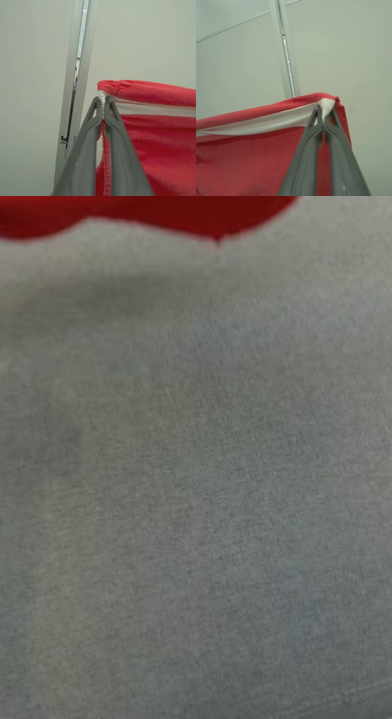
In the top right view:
> Roughly how far is the surface at column 272, row 82 from the metal post seen at column 284, row 54 in the actual scene, in metres? No need to be exact.
0.13
> Depth of the surface at column 261, row 52 from the viewer, in metres? No need to be exact.
0.62
> Tell me the distance from the viewpoint to the metal post seen at column 284, row 54. Use metres. No need to be exact.
0.59
> Could you work out the distance between the surface at column 390, row 49 and the surface at column 261, row 52, in metres? No need to be exact.
0.52
> Need depth of the surface at column 272, row 82 from the camera. Use metres. No need to be exact.
0.62
> Give me the range from the camera to the surface at column 390, row 49. Use metres. No need to be exact.
0.42
